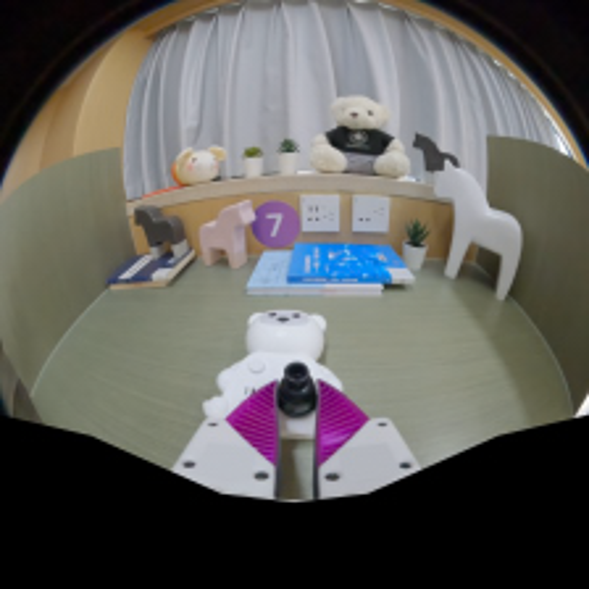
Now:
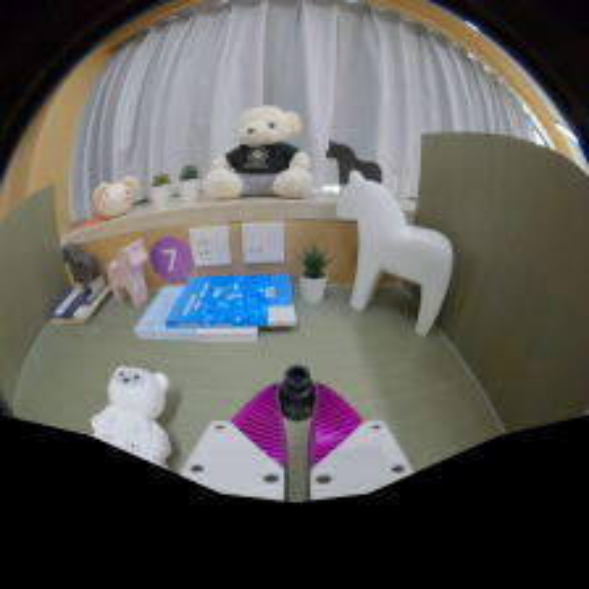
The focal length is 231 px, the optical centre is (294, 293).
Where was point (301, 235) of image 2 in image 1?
[402, 210]
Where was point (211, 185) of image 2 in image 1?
[320, 158]
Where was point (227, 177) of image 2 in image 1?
[333, 152]
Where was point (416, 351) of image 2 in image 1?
[500, 310]
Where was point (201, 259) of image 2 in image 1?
[310, 224]
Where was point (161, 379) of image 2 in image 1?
[320, 321]
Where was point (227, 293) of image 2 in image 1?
[341, 256]
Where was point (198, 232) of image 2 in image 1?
[310, 198]
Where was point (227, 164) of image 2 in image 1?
[328, 142]
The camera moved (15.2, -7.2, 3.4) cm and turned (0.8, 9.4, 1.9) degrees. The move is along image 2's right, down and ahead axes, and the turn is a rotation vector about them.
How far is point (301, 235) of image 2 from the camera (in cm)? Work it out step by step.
Same point in image 1: (402, 210)
Lens distortion: too large to triangulate
Estimated depth ≈ 47.7 cm
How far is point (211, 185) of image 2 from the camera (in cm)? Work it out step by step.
Same point in image 1: (320, 158)
Lens distortion: too large to triangulate
Estimated depth ≈ 44.1 cm
